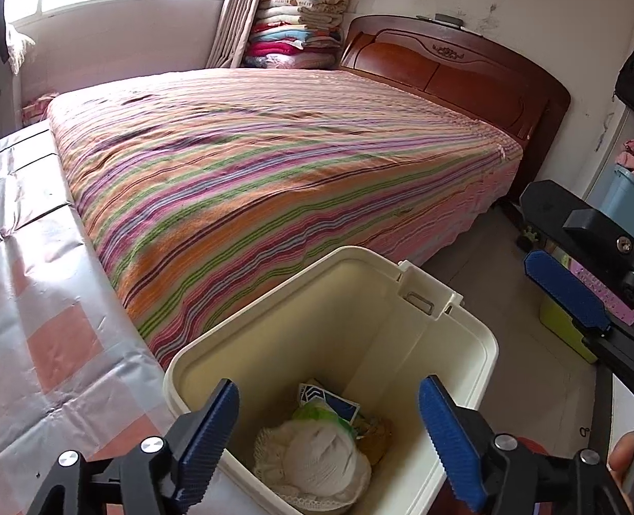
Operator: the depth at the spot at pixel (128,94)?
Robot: 750 mm
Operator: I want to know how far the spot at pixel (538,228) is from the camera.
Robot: 84 mm
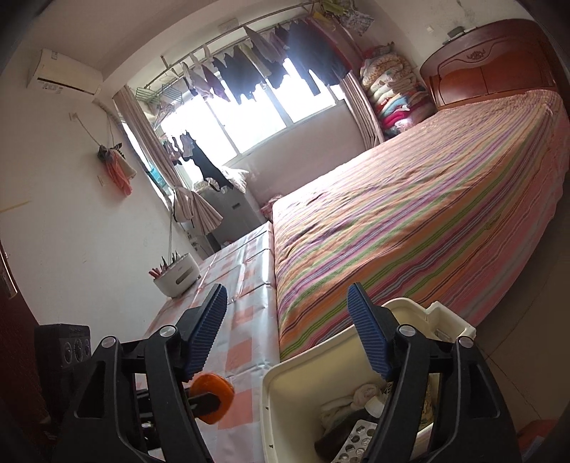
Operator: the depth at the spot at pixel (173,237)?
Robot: 1608 mm
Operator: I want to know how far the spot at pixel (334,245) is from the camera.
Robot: 472 mm
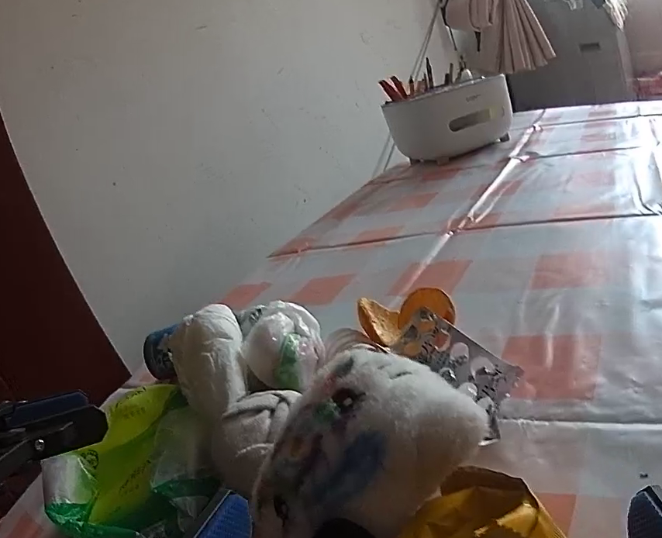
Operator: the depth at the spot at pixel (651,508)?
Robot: 76 mm
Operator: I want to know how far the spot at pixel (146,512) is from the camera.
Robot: 213 mm
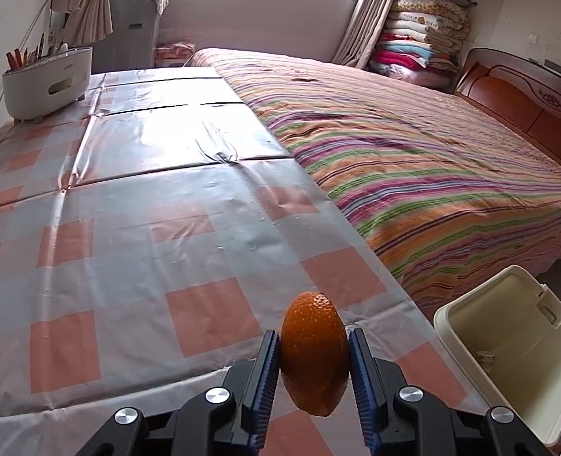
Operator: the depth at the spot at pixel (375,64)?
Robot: 2467 mm
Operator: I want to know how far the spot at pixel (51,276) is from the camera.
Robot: 197 mm
